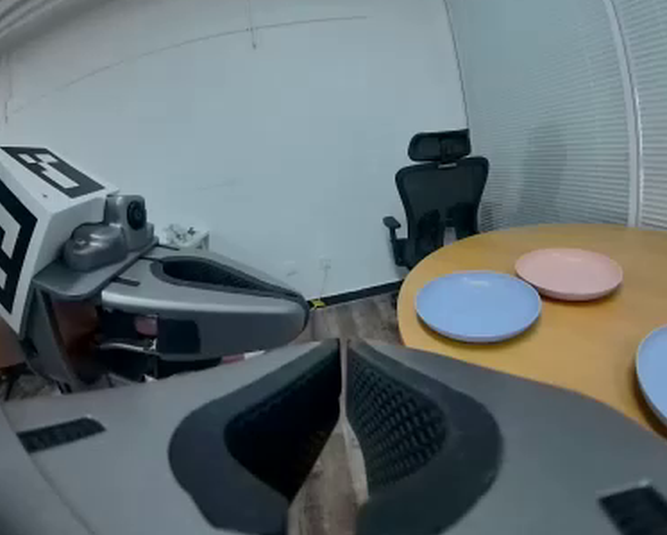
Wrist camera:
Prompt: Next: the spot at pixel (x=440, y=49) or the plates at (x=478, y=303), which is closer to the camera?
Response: The plates at (x=478, y=303).

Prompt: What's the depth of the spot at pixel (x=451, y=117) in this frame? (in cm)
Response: 171.3 cm.

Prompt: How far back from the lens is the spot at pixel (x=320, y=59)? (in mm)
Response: 1552 mm.

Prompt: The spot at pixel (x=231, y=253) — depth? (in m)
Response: 1.993 m.

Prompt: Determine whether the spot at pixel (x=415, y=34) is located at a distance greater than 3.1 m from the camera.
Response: No.

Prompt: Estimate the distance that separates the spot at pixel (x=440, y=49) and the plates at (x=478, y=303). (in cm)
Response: 199.7 cm.

